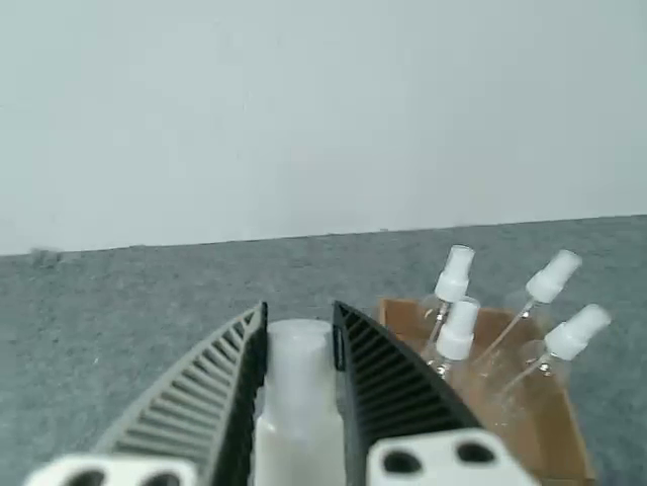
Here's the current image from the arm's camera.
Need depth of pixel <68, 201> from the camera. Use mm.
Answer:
472 millimeters
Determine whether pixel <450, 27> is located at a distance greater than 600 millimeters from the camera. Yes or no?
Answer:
No
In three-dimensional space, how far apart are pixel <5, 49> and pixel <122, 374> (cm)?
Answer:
28.9 centimeters
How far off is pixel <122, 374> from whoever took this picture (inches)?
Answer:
15.4 inches
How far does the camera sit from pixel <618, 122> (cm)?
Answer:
51.6 centimeters
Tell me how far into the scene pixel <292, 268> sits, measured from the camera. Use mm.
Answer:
494 millimeters
